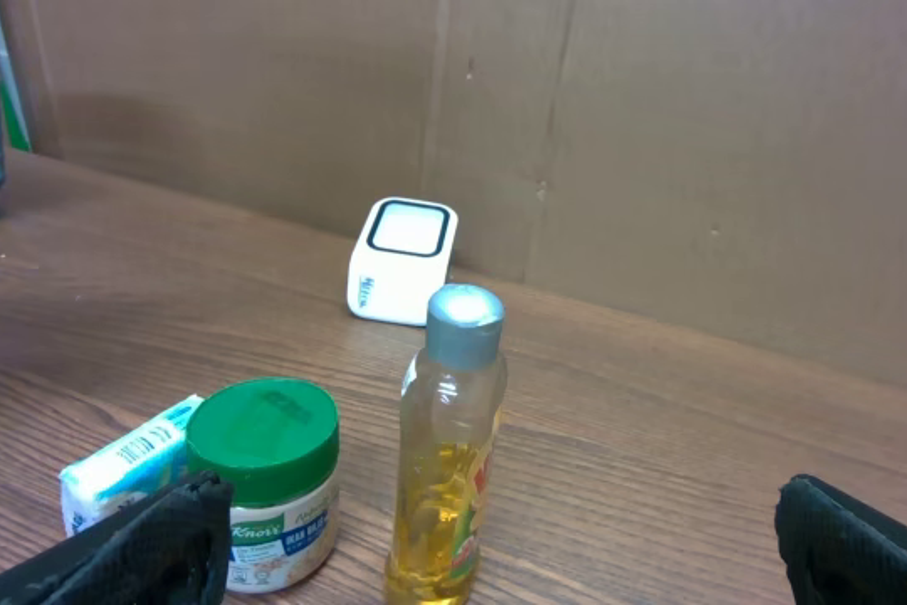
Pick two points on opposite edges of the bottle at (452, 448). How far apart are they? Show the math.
True size ~ 3.8 cm
Opposite edges: (401, 440), (489, 454)
Size in pixels = sqrt((489 - 401)**2 + (454 - 440)**2) = 89 px
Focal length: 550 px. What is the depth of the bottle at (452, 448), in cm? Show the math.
Depth = focal length * true size / size in pixels = 550 * 3.8 / 89 = 23.5 cm
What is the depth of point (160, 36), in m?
0.703
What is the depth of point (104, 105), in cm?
77.4
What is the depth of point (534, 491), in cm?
35.3
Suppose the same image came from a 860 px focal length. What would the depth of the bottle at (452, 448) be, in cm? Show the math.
Depth = focal length * true size / size in pixels = 860 * 3.8 / 89 = 36.7 cm
